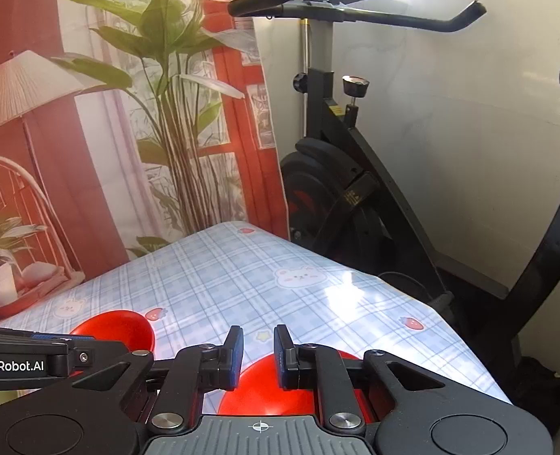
Tell me if point (x=229, y=353) is beyond 5 cm from the camera.
A) No B) Yes
B
Which one is more in the foreground, point (x=142, y=277) or point (x=299, y=128)?
A) point (x=142, y=277) B) point (x=299, y=128)
A
Tell me how far into the scene point (x=455, y=137) sits, measured from the camera.
A) 31.3 cm B) 14.7 cm C) 66.9 cm
C
Estimate depth: point (x=427, y=92).
A) 201.6 cm B) 69.0 cm C) 118.0 cm
B
Point (x=229, y=353) from point (x=475, y=244), distance?
A) 393.9 cm B) 138.7 cm C) 82.3 cm D) 233.7 cm
C
What's farther from the viewpoint: point (x=475, y=244) or point (x=324, y=56)?
A) point (x=475, y=244) B) point (x=324, y=56)
A
Taking depth into account, what's the distance between point (x=427, y=92) and point (x=142, y=277)?
A) 194.5 cm B) 124.8 cm C) 80.0 cm
C
